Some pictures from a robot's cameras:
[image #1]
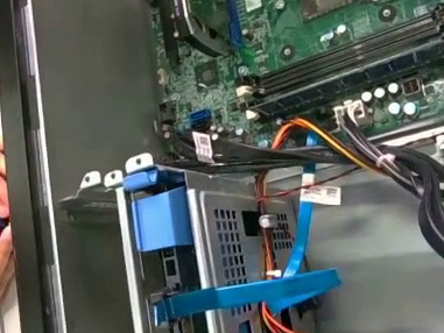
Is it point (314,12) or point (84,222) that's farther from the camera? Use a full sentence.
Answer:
Between point (314,12) and point (84,222), the more distant from the lens is point (314,12).
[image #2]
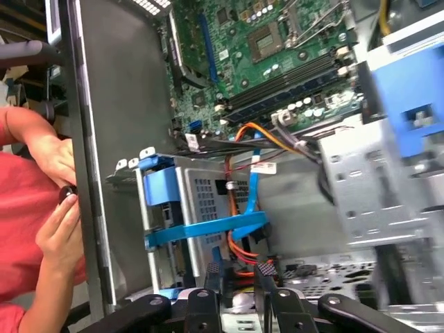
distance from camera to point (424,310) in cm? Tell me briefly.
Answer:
The camera sees point (424,310) at a depth of 12.3 cm.
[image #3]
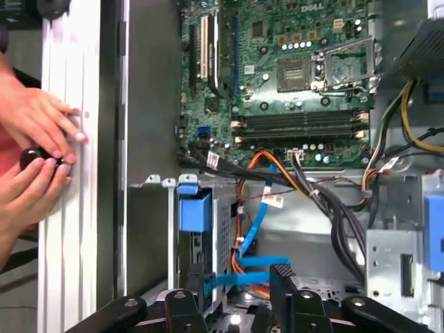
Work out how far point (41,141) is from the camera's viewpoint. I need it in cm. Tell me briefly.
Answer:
The range from the camera to point (41,141) is 44.6 cm.
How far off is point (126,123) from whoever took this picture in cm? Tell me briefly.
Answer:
Looking through the camera, point (126,123) is about 24.7 cm away.
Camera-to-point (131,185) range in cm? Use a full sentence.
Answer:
The estimated depth of point (131,185) from the camera is 25.5 cm.
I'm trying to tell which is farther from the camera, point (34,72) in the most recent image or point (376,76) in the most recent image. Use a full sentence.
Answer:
Of point (34,72) in the most recent image and point (376,76) in the most recent image, the one farther from the camera is point (34,72) in the most recent image.
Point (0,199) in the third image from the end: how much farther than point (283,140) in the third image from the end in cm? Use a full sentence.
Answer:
Point (0,199) in the third image from the end is farther from the camera than point (283,140) in the third image from the end by 18.6 cm.
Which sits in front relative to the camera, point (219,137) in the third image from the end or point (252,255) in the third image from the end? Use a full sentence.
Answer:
Checking point (219,137) in the third image from the end against point (252,255) in the third image from the end, the one with less depth is point (252,255) in the third image from the end.
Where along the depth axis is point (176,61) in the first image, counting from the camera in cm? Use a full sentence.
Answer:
From the lens, point (176,61) in the first image is about 40.7 cm away.
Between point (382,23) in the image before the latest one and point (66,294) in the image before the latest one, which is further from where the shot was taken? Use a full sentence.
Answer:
From the camera's viewpoint, the farther of point (66,294) in the image before the latest one and point (382,23) in the image before the latest one is point (66,294) in the image before the latest one.
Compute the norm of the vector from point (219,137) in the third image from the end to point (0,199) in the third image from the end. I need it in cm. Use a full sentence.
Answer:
A string stretched from point (219,137) in the third image from the end to point (0,199) in the third image from the end would measure 27.5 cm.
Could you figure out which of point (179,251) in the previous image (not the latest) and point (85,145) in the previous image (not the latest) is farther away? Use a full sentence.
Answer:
Between point (179,251) in the previous image (not the latest) and point (85,145) in the previous image (not the latest), the more distant from the lens is point (85,145) in the previous image (not the latest).
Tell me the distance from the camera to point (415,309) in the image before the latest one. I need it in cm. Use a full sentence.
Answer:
From the lens, point (415,309) in the image before the latest one is about 12.5 cm away.
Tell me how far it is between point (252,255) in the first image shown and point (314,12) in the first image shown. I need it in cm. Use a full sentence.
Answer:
Point (252,255) in the first image shown and point (314,12) in the first image shown are 19.3 cm apart.
